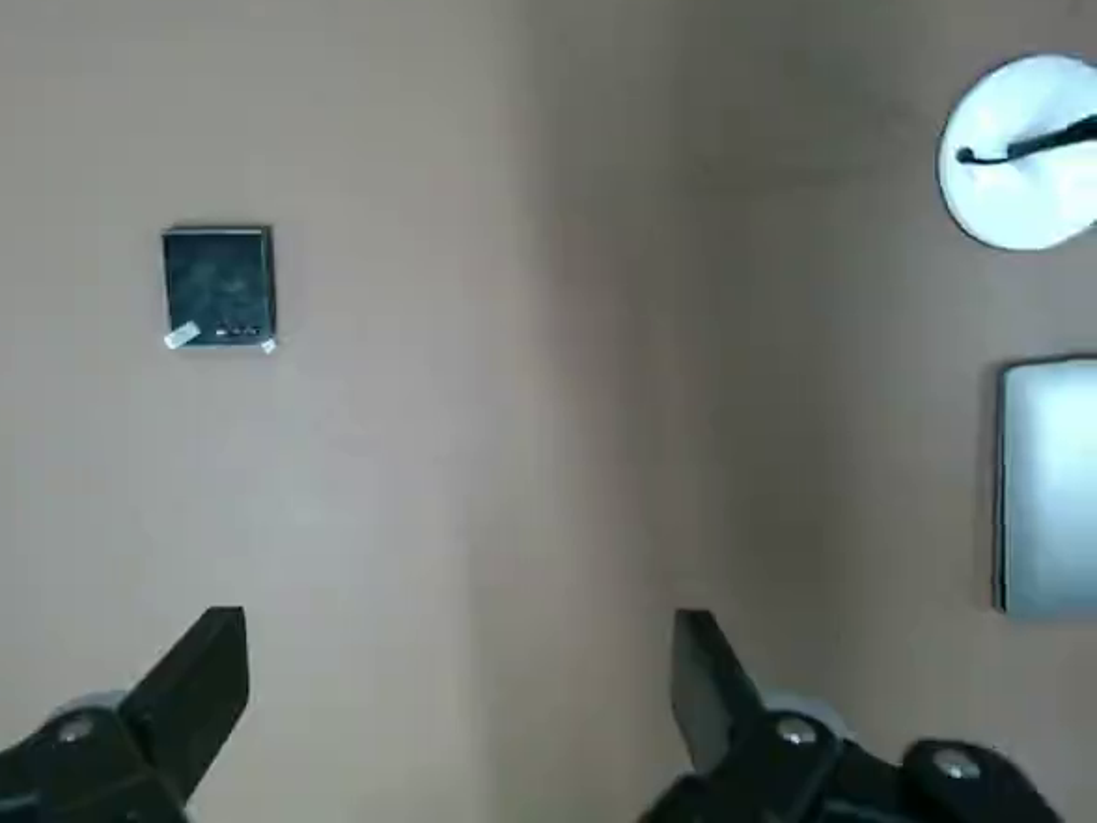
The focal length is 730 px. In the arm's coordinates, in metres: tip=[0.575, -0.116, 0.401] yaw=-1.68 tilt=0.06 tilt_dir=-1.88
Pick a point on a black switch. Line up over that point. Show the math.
Black switch: pixel (221, 280)
Spot straight below the gripper: (470, 379)
Gap right in the picture ≈ -0.181 m
Gap up in the picture ≈ 0.076 m
Picture right, in the arm's axes = (cos(yaw), sin(yaw)) = (cos(-1.68), sin(-1.68)) = (-0.109, -0.994)
Picture up, in the arm's axes = (-sin(yaw), cos(yaw)) = (0.994, -0.109)
Move = gap right · picture right + gap up · picture up = -0.181 · (-0.109, -0.994) + 0.076 · (0.994, -0.109) = (0.095, 0.172) m
Goal = tip + move = (0.575, -0.116) + (0.095, 0.172) = (0.670, 0.056) m
Length of the move = √(0.095² + 0.172²) = 0.196 m
Lined up to begin with (within 0.02 m)? 0.196 ≥ 0.02, so no
